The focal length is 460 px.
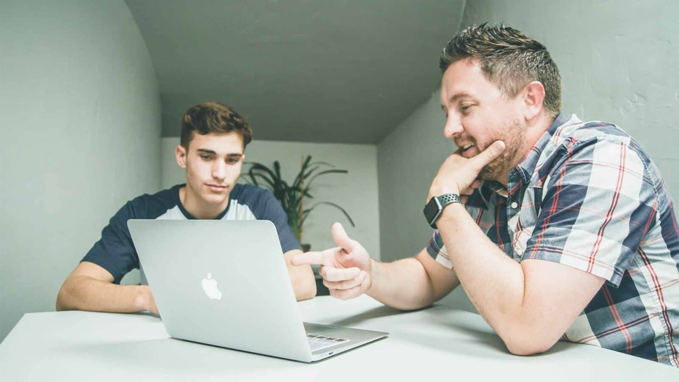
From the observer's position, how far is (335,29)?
275 cm

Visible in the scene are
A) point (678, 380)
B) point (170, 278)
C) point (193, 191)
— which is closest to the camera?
point (678, 380)

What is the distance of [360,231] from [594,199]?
3.52m

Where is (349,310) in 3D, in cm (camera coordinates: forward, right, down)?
(124, 3, 32)

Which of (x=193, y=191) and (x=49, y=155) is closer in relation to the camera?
(x=49, y=155)

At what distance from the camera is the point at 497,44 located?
1221 millimetres

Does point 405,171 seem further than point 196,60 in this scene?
Yes

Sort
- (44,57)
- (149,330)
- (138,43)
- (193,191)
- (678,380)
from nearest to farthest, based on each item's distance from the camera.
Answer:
(678,380)
(149,330)
(44,57)
(193,191)
(138,43)

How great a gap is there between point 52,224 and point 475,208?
145 centimetres

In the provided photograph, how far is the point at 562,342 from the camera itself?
938 mm

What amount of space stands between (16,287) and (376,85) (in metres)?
2.52

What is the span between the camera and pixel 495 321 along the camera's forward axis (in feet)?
2.85

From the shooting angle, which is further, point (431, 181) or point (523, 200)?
point (431, 181)

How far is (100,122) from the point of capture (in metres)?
2.00

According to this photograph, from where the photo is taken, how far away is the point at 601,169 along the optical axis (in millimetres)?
910

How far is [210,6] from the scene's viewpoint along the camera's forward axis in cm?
251

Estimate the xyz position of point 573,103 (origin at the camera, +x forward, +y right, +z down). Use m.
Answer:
(1.73, 0.88, -0.33)

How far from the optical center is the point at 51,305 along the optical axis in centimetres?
167

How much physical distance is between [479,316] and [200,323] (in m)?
0.68

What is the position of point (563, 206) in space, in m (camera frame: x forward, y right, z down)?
(0.92, 0.44, 0.03)

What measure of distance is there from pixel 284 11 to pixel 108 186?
1.32 m

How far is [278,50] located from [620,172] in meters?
2.37

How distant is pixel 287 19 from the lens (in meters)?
2.64
